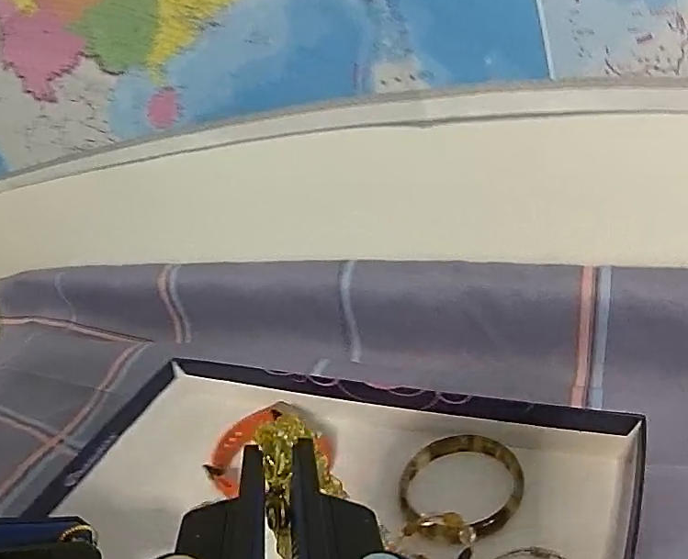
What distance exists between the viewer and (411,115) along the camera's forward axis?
1.080 feet

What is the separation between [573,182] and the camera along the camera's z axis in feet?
1.01

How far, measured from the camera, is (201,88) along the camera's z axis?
375 mm

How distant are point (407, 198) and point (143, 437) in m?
0.23

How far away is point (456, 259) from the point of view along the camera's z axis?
1.204 feet

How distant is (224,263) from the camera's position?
44.7 cm

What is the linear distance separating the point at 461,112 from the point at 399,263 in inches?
4.42

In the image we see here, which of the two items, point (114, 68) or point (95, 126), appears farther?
point (95, 126)

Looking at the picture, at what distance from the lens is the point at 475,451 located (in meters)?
0.28

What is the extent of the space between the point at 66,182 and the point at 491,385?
41.9 centimetres

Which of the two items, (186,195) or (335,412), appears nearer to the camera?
(335,412)

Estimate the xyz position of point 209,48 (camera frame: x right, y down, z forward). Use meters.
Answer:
(-0.087, -0.160, 0.355)

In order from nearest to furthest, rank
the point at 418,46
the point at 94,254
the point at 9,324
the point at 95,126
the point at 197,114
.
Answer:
the point at 418,46, the point at 197,114, the point at 95,126, the point at 94,254, the point at 9,324

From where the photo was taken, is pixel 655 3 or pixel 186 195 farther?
pixel 186 195

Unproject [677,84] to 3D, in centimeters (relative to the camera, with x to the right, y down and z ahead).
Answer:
(18.2, -10.6, 25.2)

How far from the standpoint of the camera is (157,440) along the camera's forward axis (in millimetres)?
338

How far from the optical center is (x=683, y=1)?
22.7 cm

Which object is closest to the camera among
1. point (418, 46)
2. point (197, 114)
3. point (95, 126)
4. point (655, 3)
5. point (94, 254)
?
point (655, 3)

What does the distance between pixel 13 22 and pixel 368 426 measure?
45.0cm

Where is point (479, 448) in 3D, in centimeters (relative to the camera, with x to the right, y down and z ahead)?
(7.1, 8.5, 27.4)

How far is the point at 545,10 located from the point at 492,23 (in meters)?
0.03

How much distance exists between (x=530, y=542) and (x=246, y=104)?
1.037ft

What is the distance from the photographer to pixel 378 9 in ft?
0.98
